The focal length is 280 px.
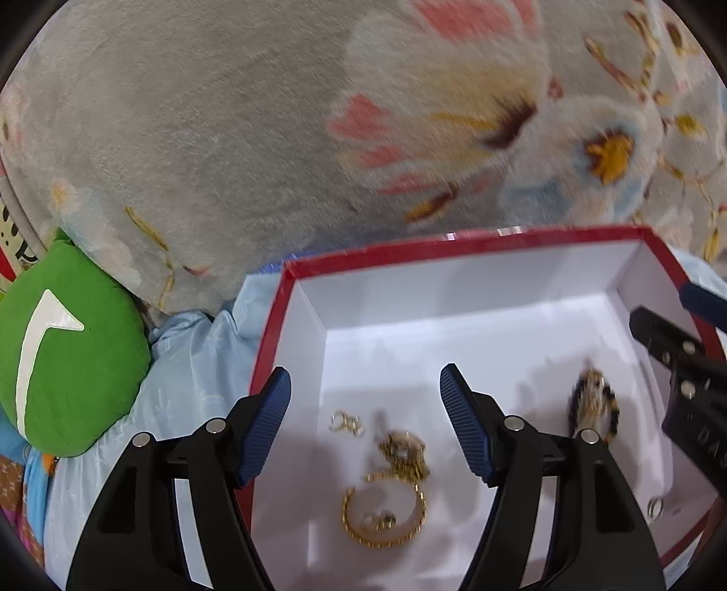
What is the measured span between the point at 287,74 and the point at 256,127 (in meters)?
0.049

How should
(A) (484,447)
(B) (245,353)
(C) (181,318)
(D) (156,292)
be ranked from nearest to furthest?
(A) (484,447)
(B) (245,353)
(D) (156,292)
(C) (181,318)

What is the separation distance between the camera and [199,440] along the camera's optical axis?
6.2 centimetres

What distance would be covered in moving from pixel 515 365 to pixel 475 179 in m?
0.161

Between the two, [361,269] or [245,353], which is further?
[245,353]

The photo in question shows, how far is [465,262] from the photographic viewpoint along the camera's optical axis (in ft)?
0.667

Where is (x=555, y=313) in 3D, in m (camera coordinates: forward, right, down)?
(0.219, 0.181, 0.018)

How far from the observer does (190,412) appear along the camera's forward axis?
0.743ft

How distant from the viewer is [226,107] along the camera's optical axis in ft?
0.512

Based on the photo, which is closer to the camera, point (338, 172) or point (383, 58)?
point (383, 58)

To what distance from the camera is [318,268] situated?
214 mm

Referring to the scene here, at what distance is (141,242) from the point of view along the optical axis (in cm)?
24.0

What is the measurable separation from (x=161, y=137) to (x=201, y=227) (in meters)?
0.102

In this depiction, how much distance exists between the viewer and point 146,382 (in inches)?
10.90

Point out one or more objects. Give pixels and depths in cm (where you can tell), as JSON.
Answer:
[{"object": "small ring", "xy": [655, 507]}, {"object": "red box", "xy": [454, 247], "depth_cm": 19.5}, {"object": "gold watch", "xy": [403, 451], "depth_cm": 17.8}, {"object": "green cushion", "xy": [67, 354]}, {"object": "beaded bracelet", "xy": [590, 404]}, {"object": "gold bangle", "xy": [383, 517]}]

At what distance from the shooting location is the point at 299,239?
0.896ft

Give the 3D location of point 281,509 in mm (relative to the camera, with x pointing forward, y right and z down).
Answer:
(135, -52, 137)

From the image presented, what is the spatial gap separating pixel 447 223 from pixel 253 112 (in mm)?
196
